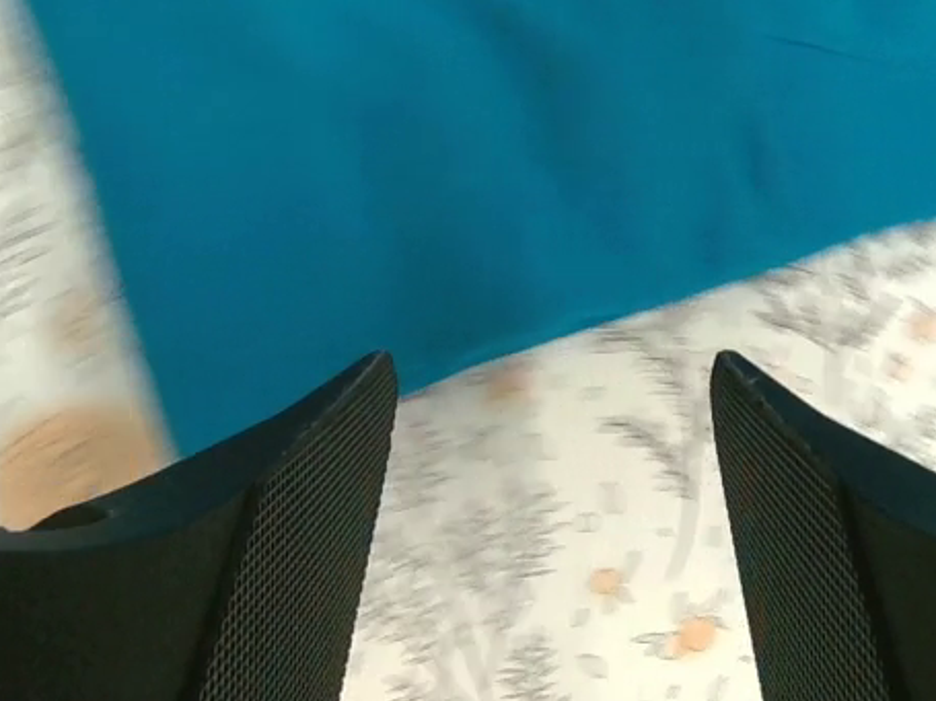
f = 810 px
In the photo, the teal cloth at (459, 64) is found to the left of the gripper.
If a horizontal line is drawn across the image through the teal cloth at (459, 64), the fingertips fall below it.
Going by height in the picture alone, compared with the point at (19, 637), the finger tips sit higher.
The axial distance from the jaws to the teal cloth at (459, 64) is 0.115 metres.
